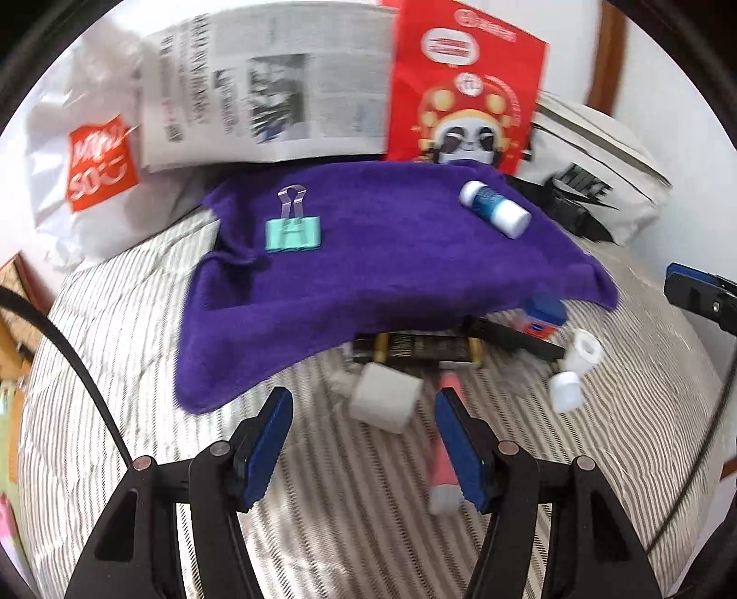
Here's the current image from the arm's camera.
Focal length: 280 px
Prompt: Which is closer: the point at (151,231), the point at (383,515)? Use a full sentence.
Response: Measured from the camera, the closer of the point at (151,231) and the point at (383,515) is the point at (383,515).

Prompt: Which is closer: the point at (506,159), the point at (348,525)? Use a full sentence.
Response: Measured from the camera, the closer of the point at (506,159) and the point at (348,525) is the point at (348,525).

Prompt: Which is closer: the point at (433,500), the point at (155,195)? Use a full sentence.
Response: Measured from the camera, the closer of the point at (433,500) and the point at (155,195) is the point at (433,500).

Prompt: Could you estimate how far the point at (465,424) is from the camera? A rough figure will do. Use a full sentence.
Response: The distance between the lens and the point at (465,424) is 8 cm.

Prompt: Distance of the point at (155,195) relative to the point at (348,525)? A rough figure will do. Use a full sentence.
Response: Going straight from the point at (348,525) to the point at (155,195) covers 32 cm.

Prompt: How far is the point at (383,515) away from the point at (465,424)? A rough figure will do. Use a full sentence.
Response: A straight line from the point at (383,515) to the point at (465,424) would be 7 cm long.

